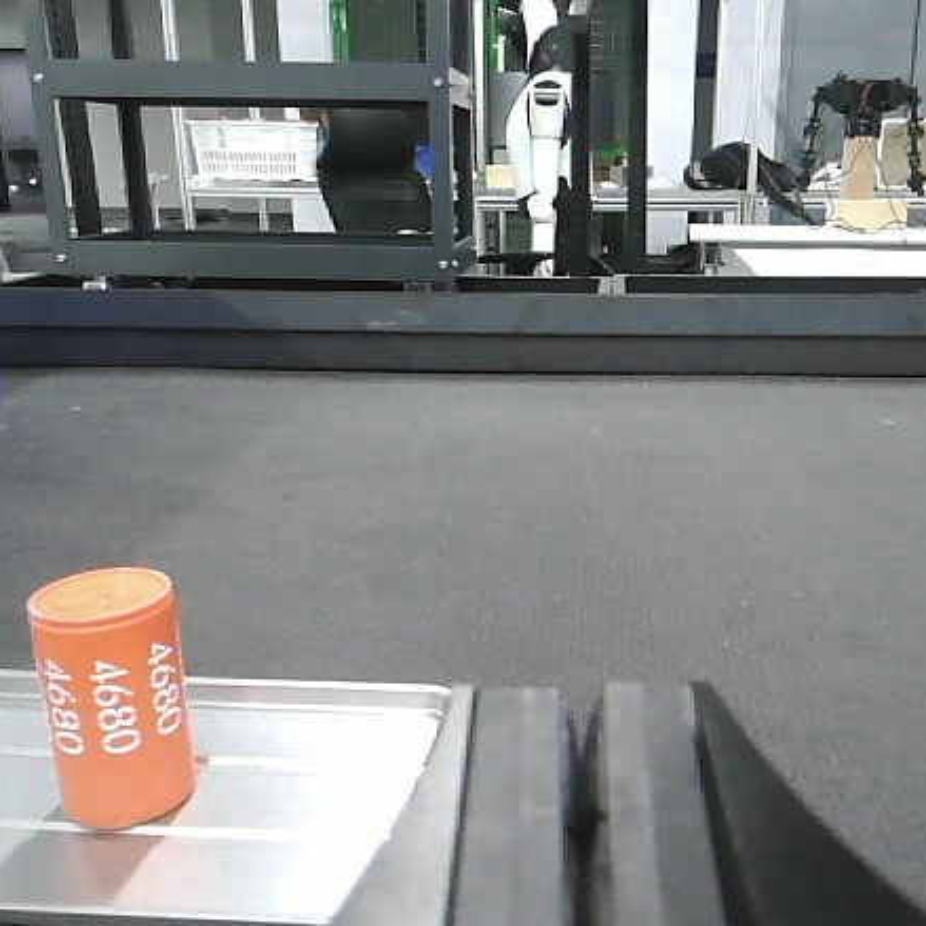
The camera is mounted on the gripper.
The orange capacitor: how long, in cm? About 9.2 cm.
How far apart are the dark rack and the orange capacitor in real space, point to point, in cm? About 145.9 cm.
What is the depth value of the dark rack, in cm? About 161.2 cm.
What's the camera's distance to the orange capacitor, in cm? About 36.2 cm.
